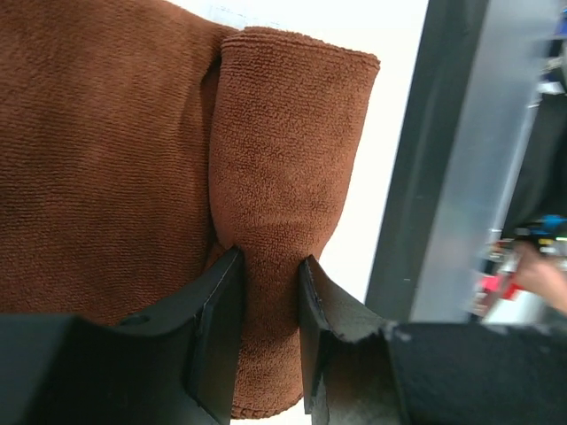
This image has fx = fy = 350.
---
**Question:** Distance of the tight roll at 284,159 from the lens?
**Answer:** 12.2 centimeters.

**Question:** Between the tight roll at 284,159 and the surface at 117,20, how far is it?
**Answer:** 6.6 centimeters.

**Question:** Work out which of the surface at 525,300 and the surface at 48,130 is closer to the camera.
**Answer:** The surface at 48,130.

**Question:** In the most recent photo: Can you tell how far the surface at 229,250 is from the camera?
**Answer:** 13.5 centimeters.

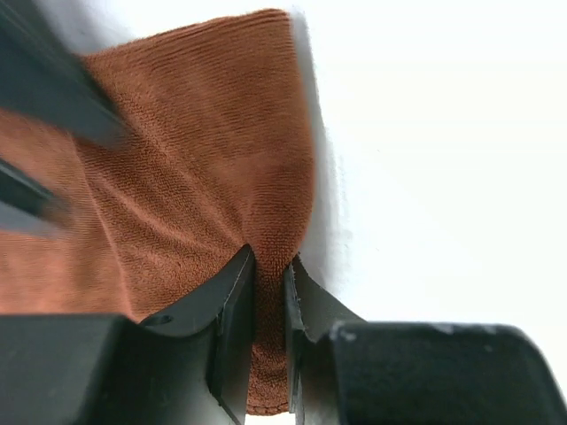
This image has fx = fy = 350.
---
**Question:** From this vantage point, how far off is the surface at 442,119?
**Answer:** 13.4 centimeters.

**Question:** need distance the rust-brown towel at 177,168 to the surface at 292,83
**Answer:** 5.8 centimeters.

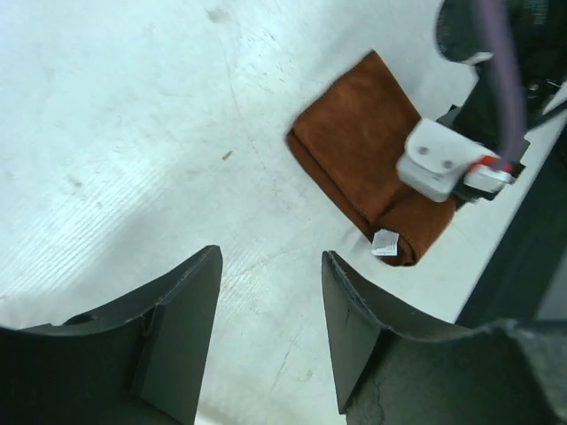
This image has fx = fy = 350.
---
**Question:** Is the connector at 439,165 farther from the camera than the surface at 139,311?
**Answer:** Yes.

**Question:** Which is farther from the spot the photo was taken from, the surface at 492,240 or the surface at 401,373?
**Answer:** The surface at 492,240.

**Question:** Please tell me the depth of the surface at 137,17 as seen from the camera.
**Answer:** 28.8 centimeters.

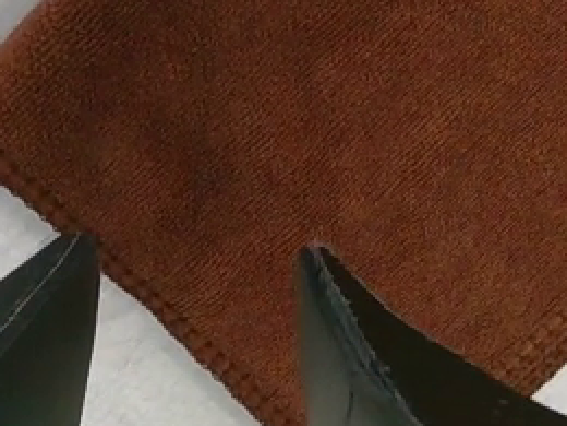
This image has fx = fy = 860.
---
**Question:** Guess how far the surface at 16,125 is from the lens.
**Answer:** 16.6 centimeters.

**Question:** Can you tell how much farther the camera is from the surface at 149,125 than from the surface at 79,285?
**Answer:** 3.8 centimeters.

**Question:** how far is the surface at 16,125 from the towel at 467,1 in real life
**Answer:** 9.7 centimeters.

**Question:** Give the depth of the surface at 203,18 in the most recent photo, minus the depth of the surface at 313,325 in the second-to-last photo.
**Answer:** -18.6 centimeters.

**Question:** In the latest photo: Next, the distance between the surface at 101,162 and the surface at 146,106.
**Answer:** 1.5 centimeters.

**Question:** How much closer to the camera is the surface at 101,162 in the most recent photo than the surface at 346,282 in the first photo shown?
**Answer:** 9.9 centimeters.

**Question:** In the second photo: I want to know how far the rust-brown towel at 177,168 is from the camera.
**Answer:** 14.5 centimeters.

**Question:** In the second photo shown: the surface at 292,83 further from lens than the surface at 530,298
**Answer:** No.

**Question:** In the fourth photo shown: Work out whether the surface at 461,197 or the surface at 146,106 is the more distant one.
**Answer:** The surface at 461,197.

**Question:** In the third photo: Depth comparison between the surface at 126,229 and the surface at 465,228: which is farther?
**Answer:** The surface at 465,228.

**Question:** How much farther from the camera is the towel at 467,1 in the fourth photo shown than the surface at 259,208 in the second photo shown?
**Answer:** 4.6 centimeters.

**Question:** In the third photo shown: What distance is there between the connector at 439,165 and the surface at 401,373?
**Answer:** 22.2 centimeters.

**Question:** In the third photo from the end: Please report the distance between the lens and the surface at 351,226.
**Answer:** 15.4 centimeters.

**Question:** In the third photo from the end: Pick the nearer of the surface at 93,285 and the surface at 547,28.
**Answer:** The surface at 547,28.

